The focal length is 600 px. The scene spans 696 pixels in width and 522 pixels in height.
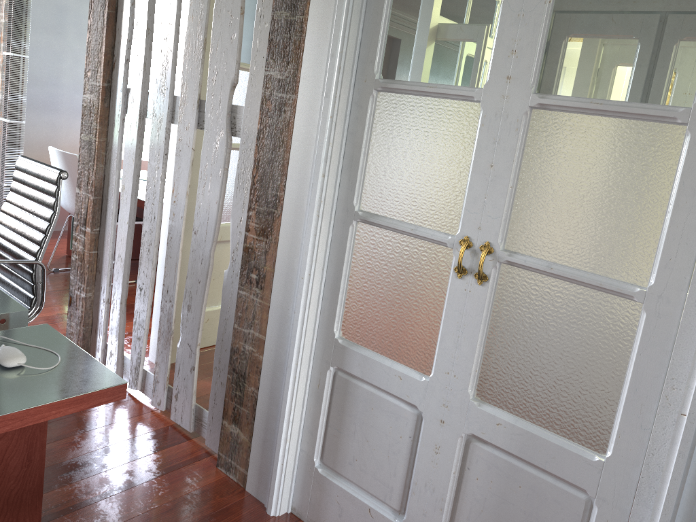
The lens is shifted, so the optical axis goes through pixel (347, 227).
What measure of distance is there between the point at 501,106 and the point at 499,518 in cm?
112

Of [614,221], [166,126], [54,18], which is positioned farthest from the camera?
[54,18]

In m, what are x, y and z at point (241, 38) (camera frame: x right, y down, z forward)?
(-0.40, -0.71, 2.25)

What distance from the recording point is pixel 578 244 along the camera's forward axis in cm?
149

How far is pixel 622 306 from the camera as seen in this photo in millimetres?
1426

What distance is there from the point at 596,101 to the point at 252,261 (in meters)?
1.27

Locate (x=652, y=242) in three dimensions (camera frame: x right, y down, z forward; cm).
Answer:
(70, 3, 138)

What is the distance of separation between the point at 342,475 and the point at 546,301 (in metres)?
0.95

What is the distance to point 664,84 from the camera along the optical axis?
135 centimetres

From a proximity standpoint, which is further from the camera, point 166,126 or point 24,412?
point 166,126

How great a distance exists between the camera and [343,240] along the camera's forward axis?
1.95 m

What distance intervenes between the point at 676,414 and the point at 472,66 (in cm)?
99

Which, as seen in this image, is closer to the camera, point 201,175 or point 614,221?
point 614,221

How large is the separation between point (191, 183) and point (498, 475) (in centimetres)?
205

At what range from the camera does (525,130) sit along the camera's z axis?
1.56 metres

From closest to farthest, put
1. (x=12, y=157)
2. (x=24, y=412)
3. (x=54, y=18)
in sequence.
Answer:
1. (x=24, y=412)
2. (x=12, y=157)
3. (x=54, y=18)

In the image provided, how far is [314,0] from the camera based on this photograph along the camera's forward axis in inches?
76.0

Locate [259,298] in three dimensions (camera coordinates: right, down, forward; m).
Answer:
(-0.32, 0.25, 2.16)

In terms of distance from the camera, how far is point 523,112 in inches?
60.9

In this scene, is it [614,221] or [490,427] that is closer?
[614,221]

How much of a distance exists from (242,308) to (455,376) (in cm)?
87

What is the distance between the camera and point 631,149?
1.40 meters

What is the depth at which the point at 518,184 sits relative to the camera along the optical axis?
1579 millimetres
